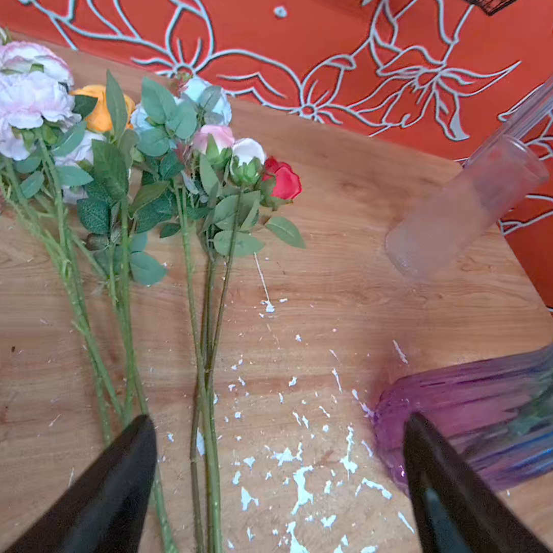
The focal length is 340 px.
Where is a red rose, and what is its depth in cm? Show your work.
Location: (287, 188)
Edge pixels: (270, 157), (291, 199)
Apparent size = √((291 − 270)² + (199 − 157)²) = 47 px
Physical size ≈ 5.8 cm
Depth = focal length × physical size ÷ apparent size = 340 × 5.8 ÷ 47 = 42.0 cm
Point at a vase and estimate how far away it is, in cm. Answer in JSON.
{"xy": [529, 411], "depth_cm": 22.9}
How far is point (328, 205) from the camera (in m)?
0.526
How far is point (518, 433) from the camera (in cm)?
23.7
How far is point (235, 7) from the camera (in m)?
0.507
